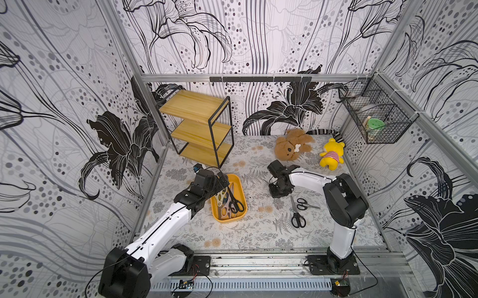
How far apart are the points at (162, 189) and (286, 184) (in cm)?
67.4
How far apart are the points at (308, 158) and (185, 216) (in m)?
0.831
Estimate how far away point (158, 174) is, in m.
1.078
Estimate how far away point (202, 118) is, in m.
0.824
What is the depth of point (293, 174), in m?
0.684
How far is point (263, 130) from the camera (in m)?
1.246
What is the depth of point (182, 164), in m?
1.094
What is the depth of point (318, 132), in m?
1.236
